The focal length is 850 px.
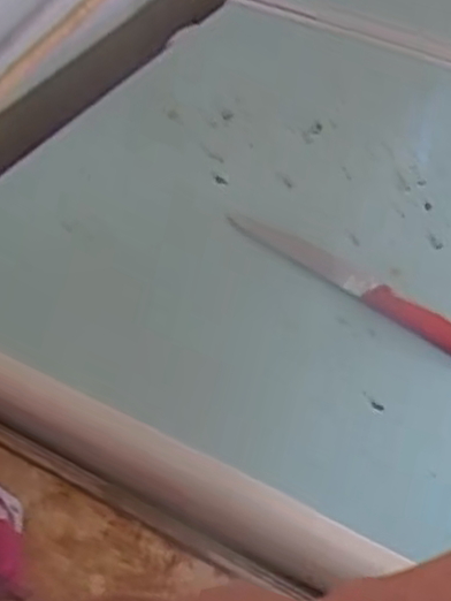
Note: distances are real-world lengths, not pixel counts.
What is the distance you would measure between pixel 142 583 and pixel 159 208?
1.022ft

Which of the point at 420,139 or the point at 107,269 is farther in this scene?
the point at 420,139

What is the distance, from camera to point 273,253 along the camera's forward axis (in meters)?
0.650

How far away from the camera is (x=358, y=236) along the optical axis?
67.1cm

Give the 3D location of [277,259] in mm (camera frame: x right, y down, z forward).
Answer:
(40, -30, 642)

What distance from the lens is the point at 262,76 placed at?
838 mm

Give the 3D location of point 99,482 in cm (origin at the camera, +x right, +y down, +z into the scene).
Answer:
(-8.4, 12.1, 56.3)

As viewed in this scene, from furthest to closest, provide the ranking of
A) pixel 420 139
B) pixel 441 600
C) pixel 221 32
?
1. pixel 221 32
2. pixel 420 139
3. pixel 441 600

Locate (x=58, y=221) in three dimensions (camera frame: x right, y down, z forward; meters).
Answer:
(-0.132, -0.061, 0.702)

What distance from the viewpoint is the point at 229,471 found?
51.9 cm

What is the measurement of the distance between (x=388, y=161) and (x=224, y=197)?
0.479 feet

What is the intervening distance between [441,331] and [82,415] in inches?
10.05

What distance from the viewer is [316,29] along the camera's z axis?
91.8cm

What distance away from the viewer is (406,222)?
68.4 cm

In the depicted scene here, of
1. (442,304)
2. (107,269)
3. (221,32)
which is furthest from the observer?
(221,32)

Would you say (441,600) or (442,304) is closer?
(441,600)

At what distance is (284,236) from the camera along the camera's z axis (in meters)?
0.668

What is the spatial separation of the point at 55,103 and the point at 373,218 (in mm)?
447

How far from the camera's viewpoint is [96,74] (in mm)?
982

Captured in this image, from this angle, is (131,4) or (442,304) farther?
(131,4)

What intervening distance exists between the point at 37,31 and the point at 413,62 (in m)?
0.359

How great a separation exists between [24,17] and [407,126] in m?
0.362

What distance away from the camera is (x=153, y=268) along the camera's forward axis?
0.665 meters
